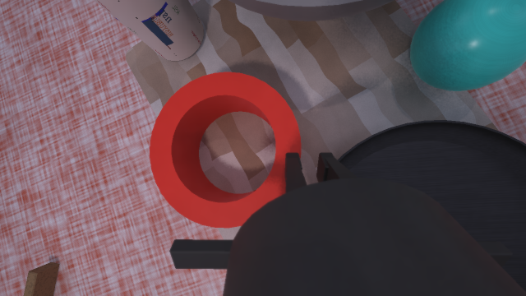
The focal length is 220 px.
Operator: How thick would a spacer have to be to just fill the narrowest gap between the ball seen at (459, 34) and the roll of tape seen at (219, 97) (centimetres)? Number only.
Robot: 9.8
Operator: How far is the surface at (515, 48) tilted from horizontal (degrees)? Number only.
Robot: 37
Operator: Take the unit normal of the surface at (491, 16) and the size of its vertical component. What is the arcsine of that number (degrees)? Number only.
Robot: 67
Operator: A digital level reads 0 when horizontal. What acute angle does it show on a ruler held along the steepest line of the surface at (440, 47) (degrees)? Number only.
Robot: 63
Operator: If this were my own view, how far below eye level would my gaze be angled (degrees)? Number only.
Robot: 81
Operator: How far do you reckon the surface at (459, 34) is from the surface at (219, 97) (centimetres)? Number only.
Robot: 15.6
